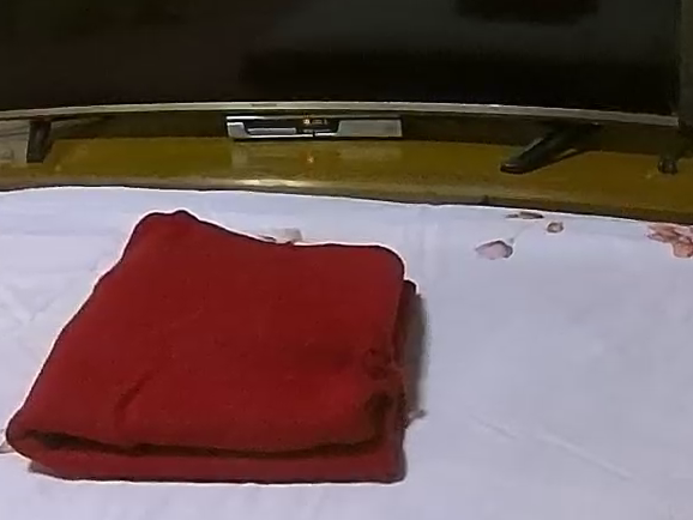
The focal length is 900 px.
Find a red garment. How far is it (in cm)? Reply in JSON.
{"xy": [222, 355], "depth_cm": 52.9}
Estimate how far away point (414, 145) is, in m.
1.214
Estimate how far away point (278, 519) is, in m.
0.442
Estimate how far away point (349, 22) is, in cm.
115.6
